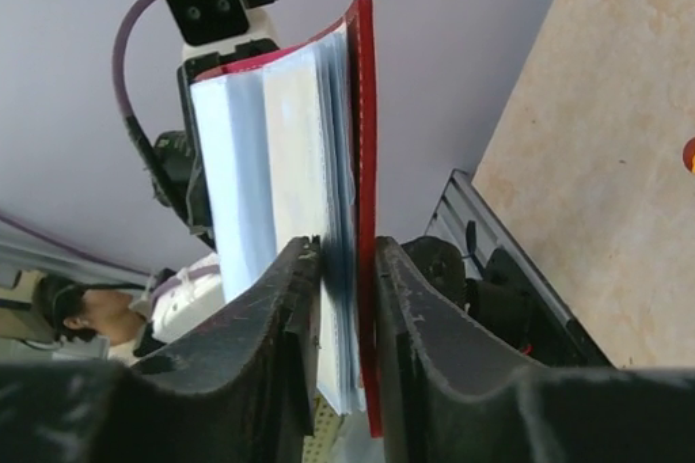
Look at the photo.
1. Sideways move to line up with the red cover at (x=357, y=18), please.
0.4 centimeters right
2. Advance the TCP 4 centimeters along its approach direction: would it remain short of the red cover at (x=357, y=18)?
nope
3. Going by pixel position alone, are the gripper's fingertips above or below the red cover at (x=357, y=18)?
below
